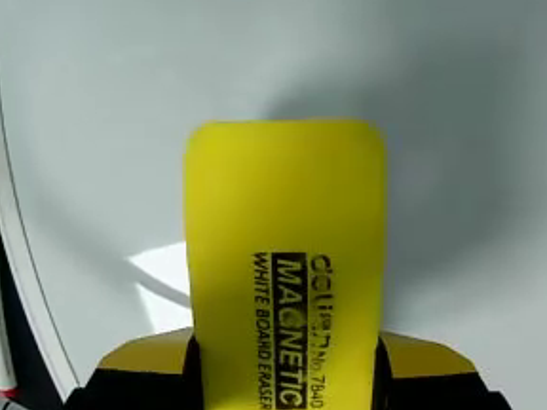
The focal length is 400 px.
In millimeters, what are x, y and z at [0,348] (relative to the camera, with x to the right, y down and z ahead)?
(-153, 85, 177)

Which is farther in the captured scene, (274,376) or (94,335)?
(94,335)

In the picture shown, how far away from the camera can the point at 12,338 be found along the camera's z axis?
0.607 feet

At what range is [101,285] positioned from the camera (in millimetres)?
170

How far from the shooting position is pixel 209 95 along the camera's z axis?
6.21 inches

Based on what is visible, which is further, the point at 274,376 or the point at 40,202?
the point at 40,202

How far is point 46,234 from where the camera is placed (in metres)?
0.171

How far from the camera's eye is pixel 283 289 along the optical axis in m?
0.089

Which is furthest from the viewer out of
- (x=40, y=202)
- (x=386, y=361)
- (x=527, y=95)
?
(x=40, y=202)

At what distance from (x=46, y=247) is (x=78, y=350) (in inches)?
2.10

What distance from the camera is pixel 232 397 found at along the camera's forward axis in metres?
0.091

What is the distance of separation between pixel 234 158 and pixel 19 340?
188 mm

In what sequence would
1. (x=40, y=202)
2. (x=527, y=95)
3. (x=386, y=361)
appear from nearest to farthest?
(x=386, y=361), (x=527, y=95), (x=40, y=202)

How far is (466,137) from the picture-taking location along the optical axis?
5.93 inches

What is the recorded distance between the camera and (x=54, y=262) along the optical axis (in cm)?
17.2

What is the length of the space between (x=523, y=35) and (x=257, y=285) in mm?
158

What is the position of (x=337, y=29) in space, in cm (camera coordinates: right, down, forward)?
(2.6, -7.1, 15.1)

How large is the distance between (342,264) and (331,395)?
34 mm

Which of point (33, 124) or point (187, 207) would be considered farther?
point (33, 124)

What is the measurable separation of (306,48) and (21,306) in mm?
194

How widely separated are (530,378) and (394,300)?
0.093 metres

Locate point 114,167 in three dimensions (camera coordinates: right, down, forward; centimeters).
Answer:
(-6.9, -1.5, 16.4)

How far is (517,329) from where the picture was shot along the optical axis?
0.514 ft
